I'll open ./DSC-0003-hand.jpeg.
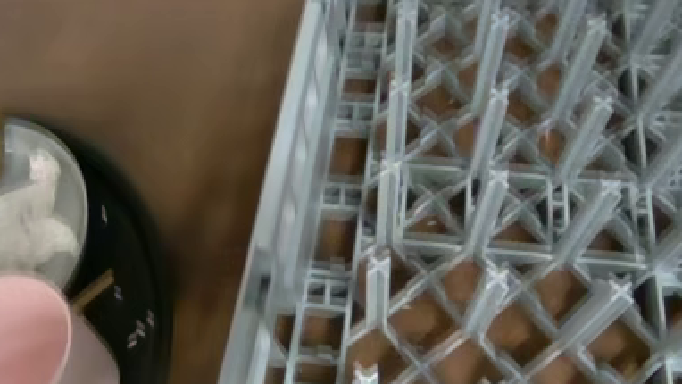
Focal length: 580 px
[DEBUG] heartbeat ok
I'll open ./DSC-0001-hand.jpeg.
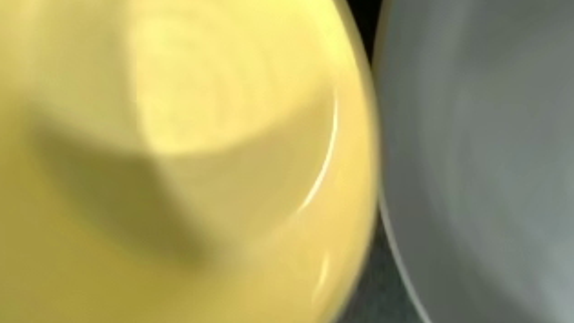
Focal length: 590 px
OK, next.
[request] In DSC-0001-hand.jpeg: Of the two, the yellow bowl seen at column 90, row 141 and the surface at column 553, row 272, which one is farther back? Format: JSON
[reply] {"value": "yellow bowl seen at column 90, row 141"}
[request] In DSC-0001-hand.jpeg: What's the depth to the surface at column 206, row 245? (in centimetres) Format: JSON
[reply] {"value_cm": 15.9}
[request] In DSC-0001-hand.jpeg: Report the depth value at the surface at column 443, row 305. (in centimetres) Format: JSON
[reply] {"value_cm": 13.6}
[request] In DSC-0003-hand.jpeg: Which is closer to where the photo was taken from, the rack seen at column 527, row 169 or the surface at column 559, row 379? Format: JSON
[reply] {"value": "surface at column 559, row 379"}
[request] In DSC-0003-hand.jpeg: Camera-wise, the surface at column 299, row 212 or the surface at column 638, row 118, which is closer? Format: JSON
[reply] {"value": "surface at column 299, row 212"}
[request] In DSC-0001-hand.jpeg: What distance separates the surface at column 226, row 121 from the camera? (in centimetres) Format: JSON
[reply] {"value_cm": 14.9}
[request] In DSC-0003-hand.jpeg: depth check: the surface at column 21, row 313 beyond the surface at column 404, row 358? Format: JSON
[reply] {"value": false}
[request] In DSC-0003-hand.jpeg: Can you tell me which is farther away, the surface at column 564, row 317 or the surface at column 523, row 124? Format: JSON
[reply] {"value": "surface at column 523, row 124"}
